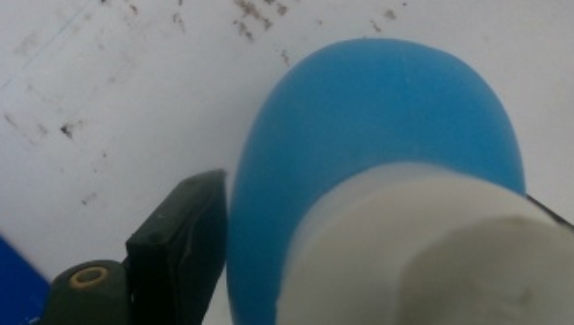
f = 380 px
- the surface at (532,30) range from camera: 8.4 in.
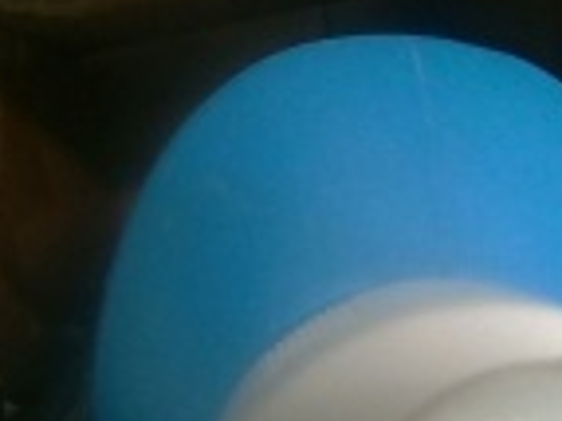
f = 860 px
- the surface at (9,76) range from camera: 6.5 in.
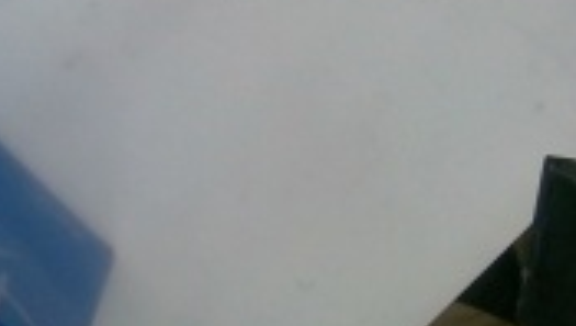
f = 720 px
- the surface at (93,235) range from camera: 13.7 in.
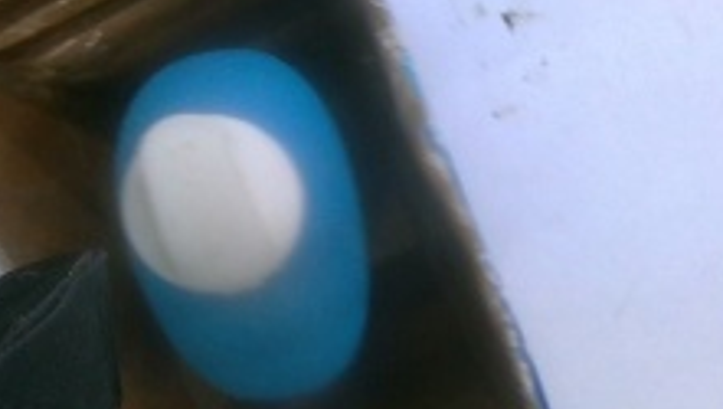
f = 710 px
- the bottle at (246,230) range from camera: 5.0 in.
